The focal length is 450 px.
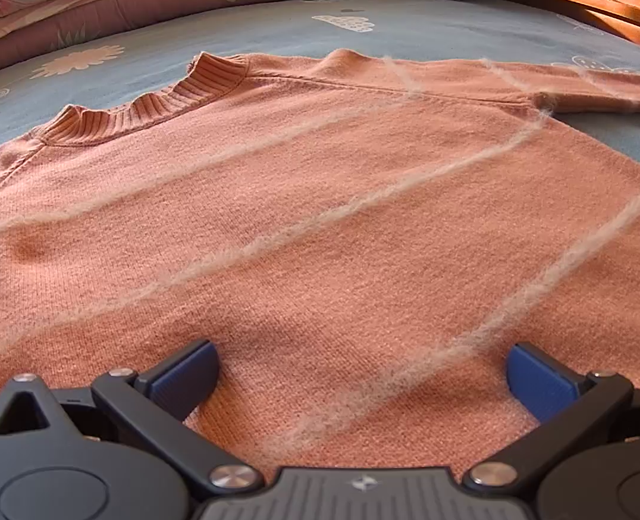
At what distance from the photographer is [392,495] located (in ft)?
0.18

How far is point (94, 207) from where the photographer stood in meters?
0.22

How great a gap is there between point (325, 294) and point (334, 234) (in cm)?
3.7

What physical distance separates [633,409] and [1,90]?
2.329ft

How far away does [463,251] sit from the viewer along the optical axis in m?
0.18

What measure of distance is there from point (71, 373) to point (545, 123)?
1.016 feet

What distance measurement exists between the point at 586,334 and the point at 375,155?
0.502 feet

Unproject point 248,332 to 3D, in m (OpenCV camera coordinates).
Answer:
(-0.026, 0.026, 0.155)

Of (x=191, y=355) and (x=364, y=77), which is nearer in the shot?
(x=191, y=355)

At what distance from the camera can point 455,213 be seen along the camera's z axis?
202 mm

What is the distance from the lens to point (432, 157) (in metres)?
0.24

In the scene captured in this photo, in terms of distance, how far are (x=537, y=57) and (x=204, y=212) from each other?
0.47 meters

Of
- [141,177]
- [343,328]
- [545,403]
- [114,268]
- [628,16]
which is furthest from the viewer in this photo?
[628,16]

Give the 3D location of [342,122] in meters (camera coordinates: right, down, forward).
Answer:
(0.014, -0.091, 0.283)

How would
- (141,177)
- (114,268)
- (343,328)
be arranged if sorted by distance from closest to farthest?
(343,328)
(114,268)
(141,177)

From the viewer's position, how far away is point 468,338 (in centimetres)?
14.6

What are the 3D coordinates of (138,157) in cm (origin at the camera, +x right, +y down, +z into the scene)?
(-11.9, -6.4, 26.6)

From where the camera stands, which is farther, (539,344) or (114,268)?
(114,268)

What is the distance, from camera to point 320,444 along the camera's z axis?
12.0 centimetres

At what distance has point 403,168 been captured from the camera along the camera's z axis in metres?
0.23

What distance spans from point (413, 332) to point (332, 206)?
0.08m

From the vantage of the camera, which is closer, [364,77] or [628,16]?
[364,77]

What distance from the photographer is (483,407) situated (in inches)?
4.92
